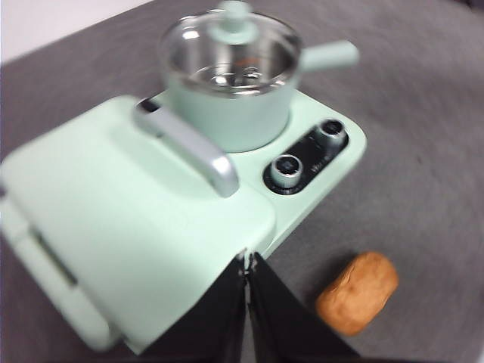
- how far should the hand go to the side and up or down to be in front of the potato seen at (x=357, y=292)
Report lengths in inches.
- Right 4.0 in, down 5.6 in.
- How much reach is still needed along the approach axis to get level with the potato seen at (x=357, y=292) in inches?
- 6.5 in.
